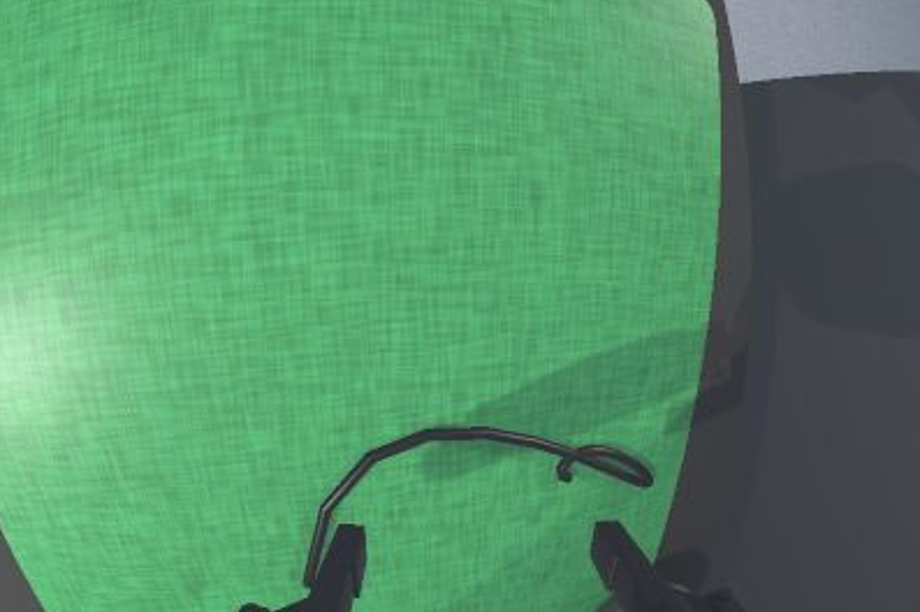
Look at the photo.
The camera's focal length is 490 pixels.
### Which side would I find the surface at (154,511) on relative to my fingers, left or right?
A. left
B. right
A.

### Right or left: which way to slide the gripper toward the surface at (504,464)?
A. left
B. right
B.

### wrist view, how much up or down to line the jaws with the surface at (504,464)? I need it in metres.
0.005 metres up

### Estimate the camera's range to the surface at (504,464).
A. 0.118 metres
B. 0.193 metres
B.

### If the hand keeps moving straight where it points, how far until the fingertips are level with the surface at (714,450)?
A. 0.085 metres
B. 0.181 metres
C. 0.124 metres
A.

